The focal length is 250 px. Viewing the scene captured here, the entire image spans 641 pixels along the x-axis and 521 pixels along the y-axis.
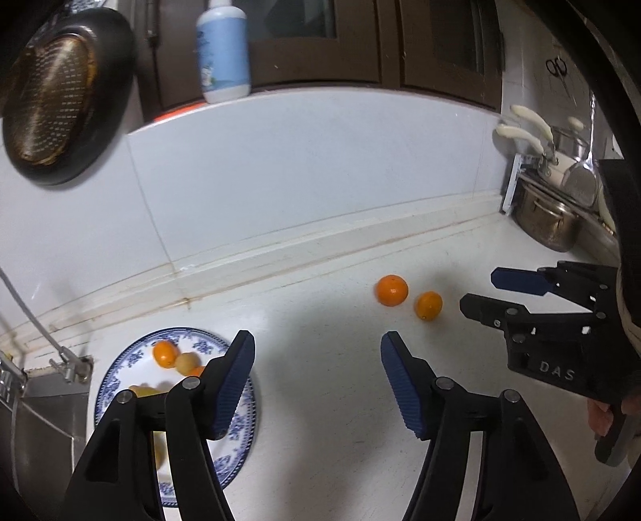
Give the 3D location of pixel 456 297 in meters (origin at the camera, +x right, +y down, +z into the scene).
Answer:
(0.194, 0.035, 0.303)

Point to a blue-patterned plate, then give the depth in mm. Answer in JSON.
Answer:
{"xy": [120, 373], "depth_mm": 217}

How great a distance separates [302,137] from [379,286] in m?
0.206

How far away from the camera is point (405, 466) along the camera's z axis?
0.509 ft

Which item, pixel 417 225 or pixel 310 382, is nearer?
pixel 310 382

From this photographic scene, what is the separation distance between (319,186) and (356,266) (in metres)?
0.130

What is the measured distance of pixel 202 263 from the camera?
31.8 cm

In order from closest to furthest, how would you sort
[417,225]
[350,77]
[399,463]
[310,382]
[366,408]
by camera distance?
[399,463] < [366,408] < [310,382] < [350,77] < [417,225]

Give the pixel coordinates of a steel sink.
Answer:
[44, 421]

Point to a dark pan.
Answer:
(60, 96)

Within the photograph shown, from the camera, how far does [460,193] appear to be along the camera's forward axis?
0.427m

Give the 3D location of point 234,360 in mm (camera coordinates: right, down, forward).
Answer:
(-34, 36, 91)

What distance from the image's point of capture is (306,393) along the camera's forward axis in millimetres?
222

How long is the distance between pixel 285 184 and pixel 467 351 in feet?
0.993

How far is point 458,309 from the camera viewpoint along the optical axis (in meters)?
0.286

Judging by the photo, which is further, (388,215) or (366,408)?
(388,215)

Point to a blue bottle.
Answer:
(222,52)

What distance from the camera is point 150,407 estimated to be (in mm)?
63

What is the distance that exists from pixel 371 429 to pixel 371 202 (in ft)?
1.015

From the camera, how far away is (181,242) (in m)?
0.289

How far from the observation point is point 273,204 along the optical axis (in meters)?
0.310
